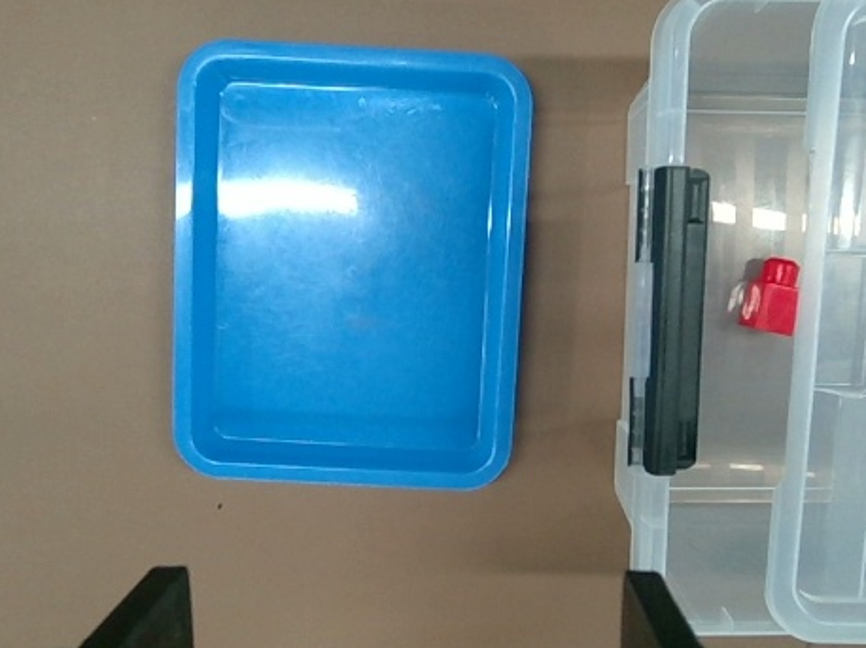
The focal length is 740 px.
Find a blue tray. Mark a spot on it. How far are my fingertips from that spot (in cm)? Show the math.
Where the fingertips would meet: pixel (406, 613), depth ≈ 16.4 cm
Blue tray: pixel (352, 178), depth ≈ 57.5 cm
Forward = object depth − fingertip depth = 57.5 − 16.4 = 41.1 cm
Right of the fingertips ≈ -6.8 cm
Down from the fingertips ≈ -18.7 cm
Straight-line distance = √(forward² + right² + down²) = √(41.1² + (-6.8)² + (-18.7)²) = 45.7 cm
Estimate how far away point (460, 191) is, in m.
0.579
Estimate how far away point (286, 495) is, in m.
0.607
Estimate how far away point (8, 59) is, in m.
0.559
